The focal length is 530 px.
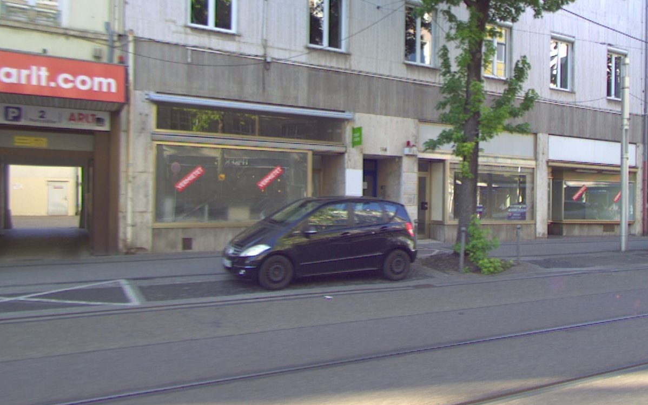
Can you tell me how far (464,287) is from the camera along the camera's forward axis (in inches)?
329

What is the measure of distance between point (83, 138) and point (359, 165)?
825 centimetres

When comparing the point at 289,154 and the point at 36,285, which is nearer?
the point at 36,285

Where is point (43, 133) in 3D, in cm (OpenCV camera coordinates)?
(-629, -151, 1270)

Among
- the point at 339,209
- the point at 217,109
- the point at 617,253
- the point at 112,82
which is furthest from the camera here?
the point at 217,109

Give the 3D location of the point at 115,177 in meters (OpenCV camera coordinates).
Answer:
(-4.87, -0.58, 13.11)

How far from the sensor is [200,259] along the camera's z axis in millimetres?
11163

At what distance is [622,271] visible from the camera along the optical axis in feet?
33.9

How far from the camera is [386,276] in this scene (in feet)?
32.5

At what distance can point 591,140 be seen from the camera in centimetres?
2030

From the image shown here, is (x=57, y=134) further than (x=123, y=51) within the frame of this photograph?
Yes

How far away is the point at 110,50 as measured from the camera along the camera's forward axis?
11280 mm

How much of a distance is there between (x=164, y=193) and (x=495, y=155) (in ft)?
35.4

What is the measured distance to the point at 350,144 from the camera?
15.7 metres

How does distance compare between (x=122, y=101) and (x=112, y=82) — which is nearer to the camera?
(x=112, y=82)

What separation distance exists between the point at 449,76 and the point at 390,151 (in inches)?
208

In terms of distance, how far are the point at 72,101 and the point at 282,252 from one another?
21.1ft

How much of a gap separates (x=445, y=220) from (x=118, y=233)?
32.0ft

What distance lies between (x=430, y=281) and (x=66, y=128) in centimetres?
911

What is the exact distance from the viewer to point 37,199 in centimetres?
3372

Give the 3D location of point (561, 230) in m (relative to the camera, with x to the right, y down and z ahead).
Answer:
(8.96, 1.02, 19.36)

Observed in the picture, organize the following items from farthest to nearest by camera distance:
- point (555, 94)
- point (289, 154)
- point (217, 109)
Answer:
point (555, 94) > point (217, 109) > point (289, 154)

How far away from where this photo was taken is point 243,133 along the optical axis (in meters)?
14.4
